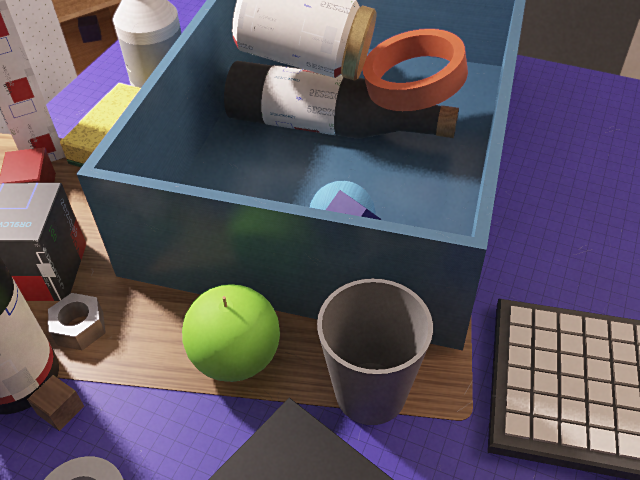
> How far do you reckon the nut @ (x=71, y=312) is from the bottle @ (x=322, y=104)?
30.1 cm
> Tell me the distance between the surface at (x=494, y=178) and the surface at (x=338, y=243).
12.2 cm
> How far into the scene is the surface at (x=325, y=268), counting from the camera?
51.3 cm
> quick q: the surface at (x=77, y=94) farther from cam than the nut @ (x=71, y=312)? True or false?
True
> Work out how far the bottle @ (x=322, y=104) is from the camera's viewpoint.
67.4 cm
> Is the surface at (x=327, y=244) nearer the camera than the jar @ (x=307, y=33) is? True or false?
True
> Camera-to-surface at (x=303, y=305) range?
55.5 cm
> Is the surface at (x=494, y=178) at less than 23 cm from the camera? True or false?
False
